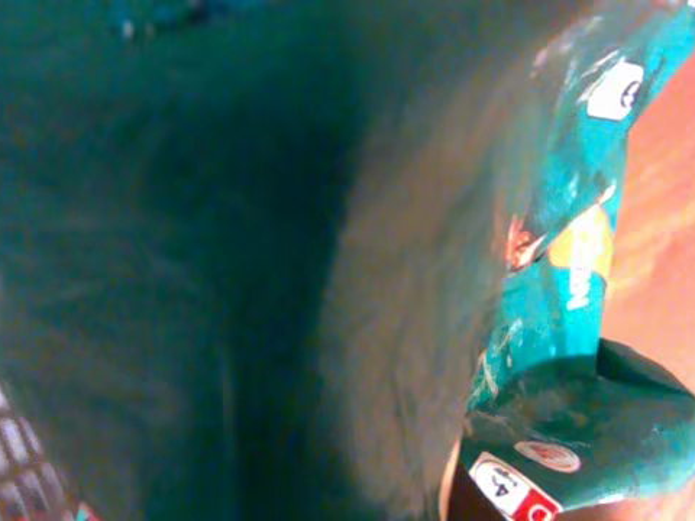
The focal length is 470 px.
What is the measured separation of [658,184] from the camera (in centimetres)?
40.5

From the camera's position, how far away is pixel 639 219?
0.400 meters

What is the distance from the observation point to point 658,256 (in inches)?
15.63

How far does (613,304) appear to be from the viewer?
0.390m

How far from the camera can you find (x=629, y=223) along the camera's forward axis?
0.399 meters

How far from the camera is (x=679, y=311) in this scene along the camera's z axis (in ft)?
1.286

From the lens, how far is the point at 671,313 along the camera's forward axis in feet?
1.284
